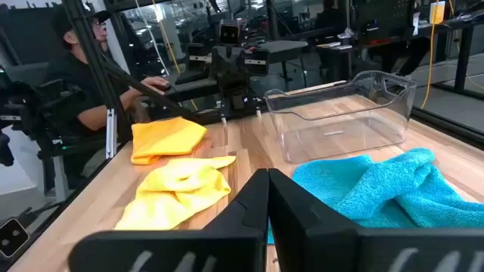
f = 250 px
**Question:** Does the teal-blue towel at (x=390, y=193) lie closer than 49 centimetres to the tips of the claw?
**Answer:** Yes.

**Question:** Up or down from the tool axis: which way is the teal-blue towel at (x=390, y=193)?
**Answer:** Down.

